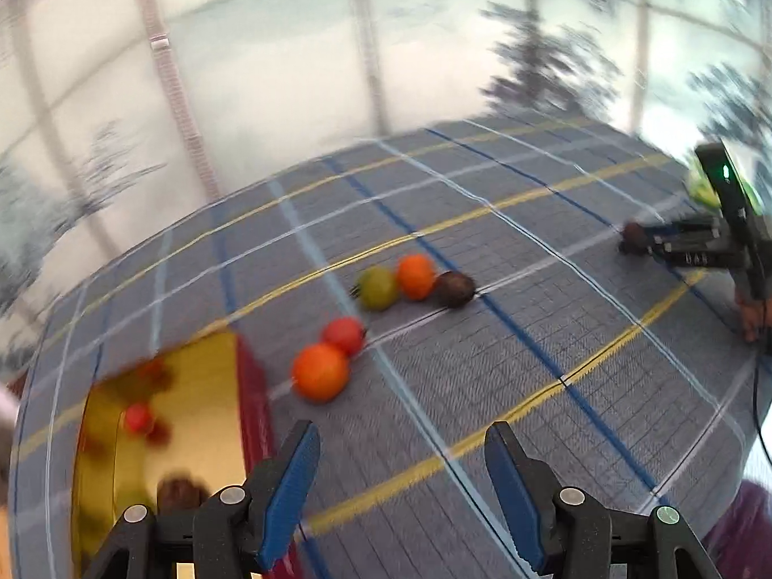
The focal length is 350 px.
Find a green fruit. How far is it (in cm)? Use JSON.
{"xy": [378, 286], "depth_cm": 28.0}
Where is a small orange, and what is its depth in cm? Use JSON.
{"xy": [321, 365], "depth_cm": 23.3}
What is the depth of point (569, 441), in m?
0.204
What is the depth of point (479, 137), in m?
0.553
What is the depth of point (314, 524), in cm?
19.3
